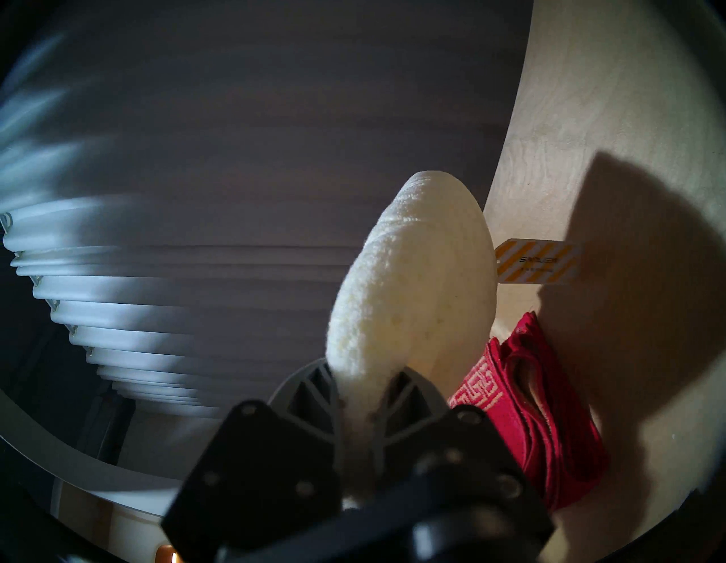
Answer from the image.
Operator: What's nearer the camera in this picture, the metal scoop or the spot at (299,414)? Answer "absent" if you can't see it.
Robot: absent
Operator: Give the pixel coordinates of the small striped paper tag. Answer "absent" if you can't see it.
Robot: (539,261)
Operator: How far from the spot at (464,455) is the spot at (259,81) in centimetres?
Robot: 92.0 cm
Operator: Can you tell how far the spot at (594,200) is from the camera in centimetres?
Robot: 19.9 cm
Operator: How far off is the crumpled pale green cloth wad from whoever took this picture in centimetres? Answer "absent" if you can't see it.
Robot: absent
